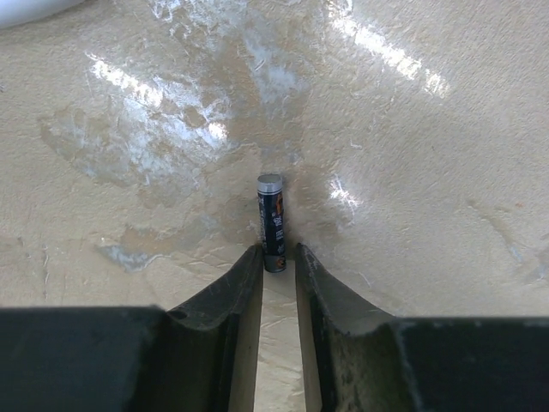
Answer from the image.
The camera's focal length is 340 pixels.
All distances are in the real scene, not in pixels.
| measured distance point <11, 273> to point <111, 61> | 0.114 meters. |
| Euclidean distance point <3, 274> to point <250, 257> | 0.125 meters. |
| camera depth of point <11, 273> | 0.156 meters. |
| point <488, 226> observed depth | 0.145 meters. |
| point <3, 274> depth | 0.157 meters. |
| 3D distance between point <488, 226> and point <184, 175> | 0.130 meters. |
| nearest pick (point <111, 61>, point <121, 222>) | Point <111, 61>. |
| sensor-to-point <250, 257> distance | 0.123 meters. |
